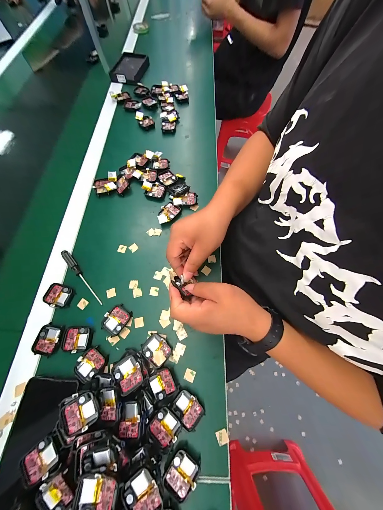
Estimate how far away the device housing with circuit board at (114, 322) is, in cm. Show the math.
Opposite edges: (106, 330), (126, 310)
Actual size ≈ 5.0 cm
Size in the image = sqrt((126 - 106)^2 + (330 - 310)^2) = 28 px
Focal length ≈ 170 px
Distance = focal length * actual size / size in the image = 170 * 5.0 / 28 = 30.4 cm
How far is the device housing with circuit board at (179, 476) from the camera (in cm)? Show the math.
Opposite edges: (167, 489), (195, 461)
Actual size ≈ 5.2 cm
Size in the image = sqrt((195 - 167)^2 + (489 - 461)^2) = 40 px
Distance = focal length * actual size / size in the image = 170 * 5.2 / 40 = 22.1 cm
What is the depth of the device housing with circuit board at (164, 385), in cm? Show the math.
Opposite edges: (156, 372), (169, 398)
Actual size ≈ 4.4 cm
Size in the image = sqrt((169 - 156)^2 + (398 - 372)^2) = 29 px
Distance = focal length * actual size / size in the image = 170 * 4.4 / 29 = 25.8 cm
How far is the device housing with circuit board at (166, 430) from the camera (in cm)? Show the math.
Opposite edges: (152, 441), (176, 417)
Actual size ≈ 4.6 cm
Size in the image = sqrt((176 - 152)^2 + (441 - 417)^2) = 34 px
Distance = focal length * actual size / size in the image = 170 * 4.6 / 34 = 23.0 cm
